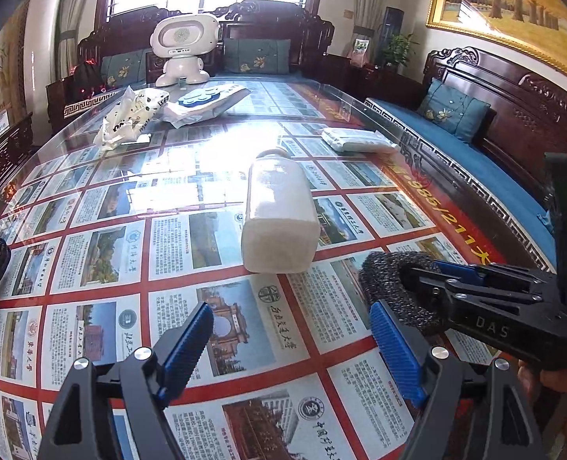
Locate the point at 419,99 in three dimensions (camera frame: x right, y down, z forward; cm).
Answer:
(96.2, -96.1, 135.7)

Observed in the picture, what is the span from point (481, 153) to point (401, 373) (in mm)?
1585

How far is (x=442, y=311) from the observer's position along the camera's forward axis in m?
0.125

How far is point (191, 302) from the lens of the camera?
0.502ft

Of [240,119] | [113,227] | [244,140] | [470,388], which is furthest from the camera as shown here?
[240,119]

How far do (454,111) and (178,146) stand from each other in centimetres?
155.5

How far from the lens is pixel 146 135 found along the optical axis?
35.3 centimetres

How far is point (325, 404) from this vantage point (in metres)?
0.113

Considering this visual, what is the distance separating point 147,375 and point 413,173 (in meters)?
0.423

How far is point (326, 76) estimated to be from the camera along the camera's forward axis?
1372 millimetres

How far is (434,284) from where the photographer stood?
5.35 inches

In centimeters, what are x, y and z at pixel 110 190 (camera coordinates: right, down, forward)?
(-20.7, -5.0, 23.3)

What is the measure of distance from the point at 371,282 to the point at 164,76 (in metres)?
0.984

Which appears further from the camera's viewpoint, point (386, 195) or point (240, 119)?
point (240, 119)

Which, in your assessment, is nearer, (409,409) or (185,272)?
(409,409)

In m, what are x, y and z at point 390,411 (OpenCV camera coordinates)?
(0.067, 0.114, 0.108)

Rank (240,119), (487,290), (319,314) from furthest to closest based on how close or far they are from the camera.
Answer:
(240,119) > (319,314) > (487,290)

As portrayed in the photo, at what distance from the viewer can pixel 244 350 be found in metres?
0.134

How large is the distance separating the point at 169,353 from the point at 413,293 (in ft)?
0.511

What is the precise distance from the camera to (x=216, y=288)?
6.48 inches

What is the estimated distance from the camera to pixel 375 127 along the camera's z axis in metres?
0.530

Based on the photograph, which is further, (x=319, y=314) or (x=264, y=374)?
(x=319, y=314)

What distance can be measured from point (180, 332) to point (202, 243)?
114 millimetres
